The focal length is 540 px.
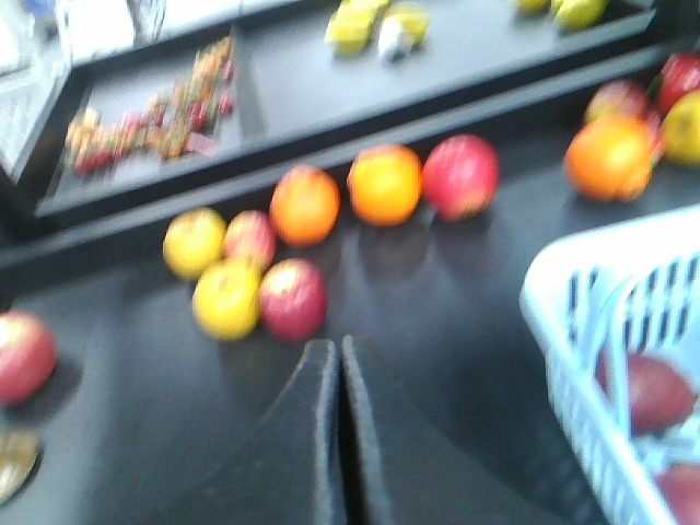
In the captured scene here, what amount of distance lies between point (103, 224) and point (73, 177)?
0.34m

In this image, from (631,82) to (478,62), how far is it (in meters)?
0.31

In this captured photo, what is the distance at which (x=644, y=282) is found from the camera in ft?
1.48

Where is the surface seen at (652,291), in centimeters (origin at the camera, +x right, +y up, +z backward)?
(26.7, -4.4, -46.1)

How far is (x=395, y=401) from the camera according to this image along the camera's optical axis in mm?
89

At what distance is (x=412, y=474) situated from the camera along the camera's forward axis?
0.07 m

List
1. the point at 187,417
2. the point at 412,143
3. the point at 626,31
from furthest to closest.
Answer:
the point at 626,31 → the point at 412,143 → the point at 187,417

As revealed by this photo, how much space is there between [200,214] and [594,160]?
0.52 metres

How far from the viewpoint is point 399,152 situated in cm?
77.2

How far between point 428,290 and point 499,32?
71.5 centimetres

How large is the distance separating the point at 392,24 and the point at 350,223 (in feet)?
1.86

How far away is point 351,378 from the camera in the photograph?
0.10 m

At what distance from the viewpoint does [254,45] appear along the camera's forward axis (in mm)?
1378

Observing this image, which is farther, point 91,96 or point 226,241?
point 91,96

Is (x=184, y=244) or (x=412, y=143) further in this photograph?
(x=412, y=143)

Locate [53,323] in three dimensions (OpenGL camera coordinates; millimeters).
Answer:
(-383, -113, -734)

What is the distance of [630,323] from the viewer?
48.1 cm

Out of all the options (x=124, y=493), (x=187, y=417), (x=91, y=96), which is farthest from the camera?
(x=91, y=96)

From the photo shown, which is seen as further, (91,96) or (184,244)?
(91,96)

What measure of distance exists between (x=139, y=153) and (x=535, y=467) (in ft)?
2.92

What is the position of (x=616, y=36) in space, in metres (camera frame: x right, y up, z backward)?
(0.438, 0.319, -0.855)

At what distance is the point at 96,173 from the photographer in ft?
3.41

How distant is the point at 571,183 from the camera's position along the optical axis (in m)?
0.72
